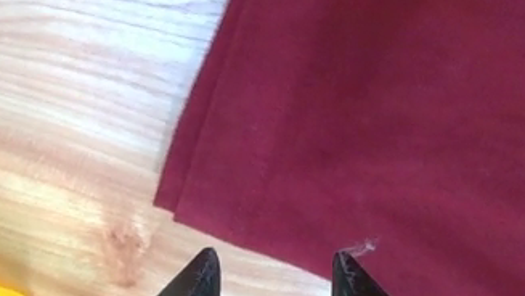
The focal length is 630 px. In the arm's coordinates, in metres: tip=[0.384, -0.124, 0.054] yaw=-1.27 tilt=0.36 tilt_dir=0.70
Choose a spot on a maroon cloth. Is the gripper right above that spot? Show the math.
Maroon cloth: at (490, 71)
Where the gripper would land: (295, 184)
Offset right in the picture ≈ 0.049 m
Offset up in the picture ≈ 0.038 m
Picture right, in the arm's axes = (cos(yaw), sin(yaw)) = (cos(-1.27), sin(-1.27)) = (0.296, -0.955)
Picture up, in the arm's axes = (-sin(yaw), cos(yaw)) = (0.955, 0.296)
Move = offset right * picture right + offset up * picture up = 0.049 * (0.296, -0.955) + 0.038 * (0.955, 0.296) = (0.051, -0.036) m
New position = tip + move = (0.384, -0.124) + (0.051, -0.036) = (0.435, -0.160) m
Length of the move = sqrt(0.051^2 + (-0.036)^2) = 0.062 m
Lined up (within 0.02 m)? 0.062 >= 0.02, so no
